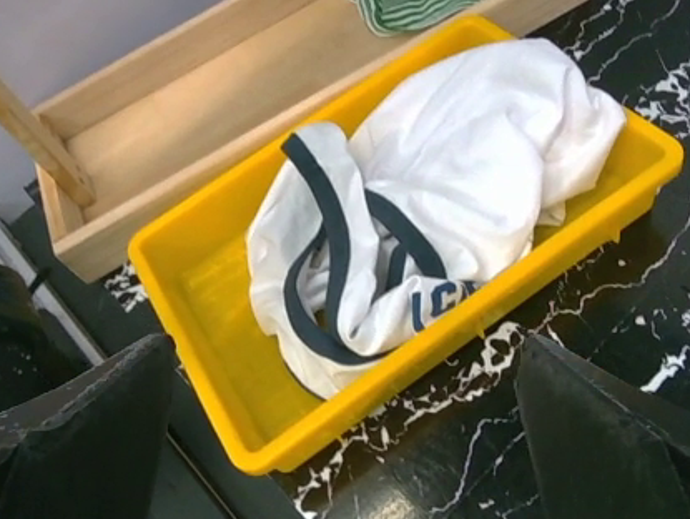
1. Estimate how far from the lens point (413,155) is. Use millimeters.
The camera is 514 mm from point (413,155).
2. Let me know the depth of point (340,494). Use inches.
Roughly 17 in from the viewpoint.
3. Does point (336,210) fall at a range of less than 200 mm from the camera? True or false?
False.
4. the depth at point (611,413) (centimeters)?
Somewhere near 10 cm.
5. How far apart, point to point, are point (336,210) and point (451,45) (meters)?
Somewhere around 0.22 m.
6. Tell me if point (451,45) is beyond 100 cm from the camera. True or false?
False.
